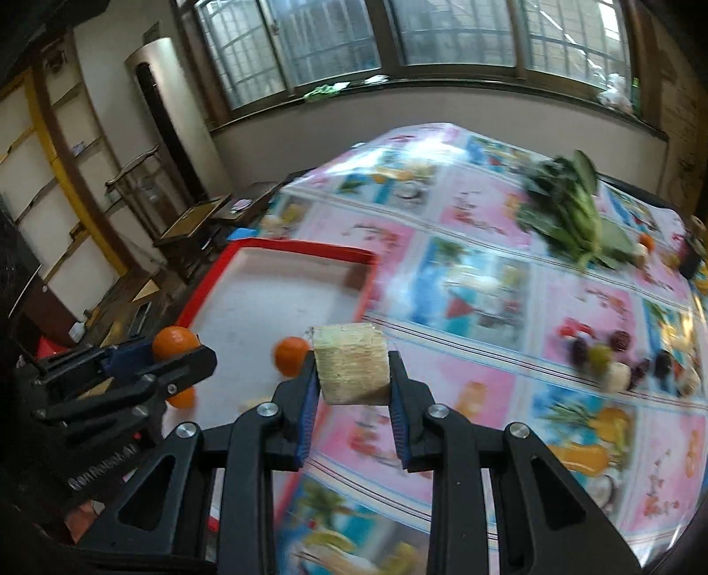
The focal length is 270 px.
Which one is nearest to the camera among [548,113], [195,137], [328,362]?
[328,362]

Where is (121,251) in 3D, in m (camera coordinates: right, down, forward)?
(-1.532, -0.267, 1.320)

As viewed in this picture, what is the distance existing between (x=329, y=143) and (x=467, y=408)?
1.39m

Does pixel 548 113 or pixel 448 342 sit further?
pixel 548 113

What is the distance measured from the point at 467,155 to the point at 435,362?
1.083 feet

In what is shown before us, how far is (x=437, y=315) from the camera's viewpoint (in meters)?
0.24

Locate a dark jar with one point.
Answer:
[690, 261]

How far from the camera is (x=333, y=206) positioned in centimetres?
34.5

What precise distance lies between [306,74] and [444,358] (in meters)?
1.62

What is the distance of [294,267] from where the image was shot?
0.31 m

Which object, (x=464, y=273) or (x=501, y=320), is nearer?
(x=501, y=320)

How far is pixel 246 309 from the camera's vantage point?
28.2 cm

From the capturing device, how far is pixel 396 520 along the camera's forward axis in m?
0.13

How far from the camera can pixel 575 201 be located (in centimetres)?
24.2

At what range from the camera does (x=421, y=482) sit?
15.0cm

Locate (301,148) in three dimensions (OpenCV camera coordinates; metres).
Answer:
(-0.277, -0.795, 1.348)

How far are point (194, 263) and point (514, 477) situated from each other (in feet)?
6.31

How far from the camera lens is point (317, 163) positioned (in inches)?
54.07
